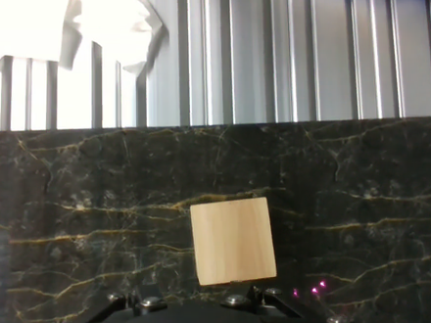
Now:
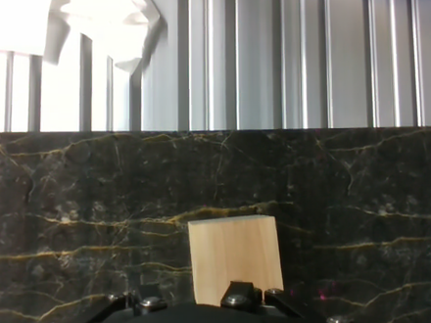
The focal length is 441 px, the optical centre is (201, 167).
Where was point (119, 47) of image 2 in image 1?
[126, 52]
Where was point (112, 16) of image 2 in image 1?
[119, 24]
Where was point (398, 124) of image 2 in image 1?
[380, 116]
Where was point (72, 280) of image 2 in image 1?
[87, 260]
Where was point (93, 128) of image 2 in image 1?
[104, 125]
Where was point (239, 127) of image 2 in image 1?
[235, 122]
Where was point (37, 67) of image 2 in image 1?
[53, 72]
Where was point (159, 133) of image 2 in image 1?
[162, 128]
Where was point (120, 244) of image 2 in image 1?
[130, 228]
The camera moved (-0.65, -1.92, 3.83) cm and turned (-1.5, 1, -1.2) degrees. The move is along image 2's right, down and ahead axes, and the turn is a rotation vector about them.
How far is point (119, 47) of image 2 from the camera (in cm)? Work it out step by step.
In image 1: (126, 52)
Lens distortion: small
With the camera's turn undone = (126, 52) rotated by (1.5, -1, 1.2) degrees = (120, 38)
Parallax in y = 38 - 47 = -9 px, too small to triangulate
Estimated depth ≈ 36.2 cm
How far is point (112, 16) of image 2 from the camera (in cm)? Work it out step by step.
In image 1: (119, 24)
Lens distortion: small
With the camera's turn undone = (119, 24) rotated by (1.5, -1, 1.2) degrees = (113, 9)
Parallax in y = 9 - 16 = -7 px, too small to triangulate
Estimated depth ≈ 35.7 cm
